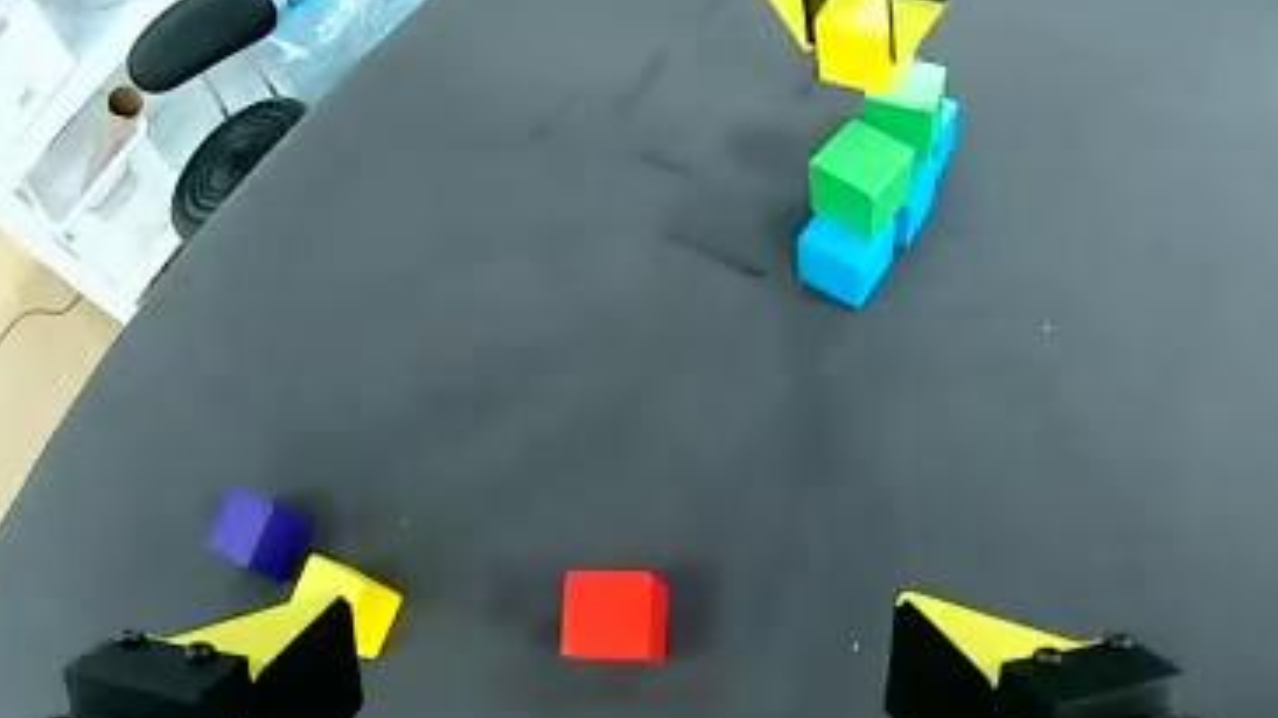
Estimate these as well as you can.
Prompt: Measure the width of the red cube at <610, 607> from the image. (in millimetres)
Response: roughly 34 mm

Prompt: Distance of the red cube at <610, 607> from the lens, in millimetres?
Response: Roughly 234 mm.

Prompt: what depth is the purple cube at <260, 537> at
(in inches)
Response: Somewhere near 11.0 in.

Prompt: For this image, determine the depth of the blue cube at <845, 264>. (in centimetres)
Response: About 27.8 cm from the camera.

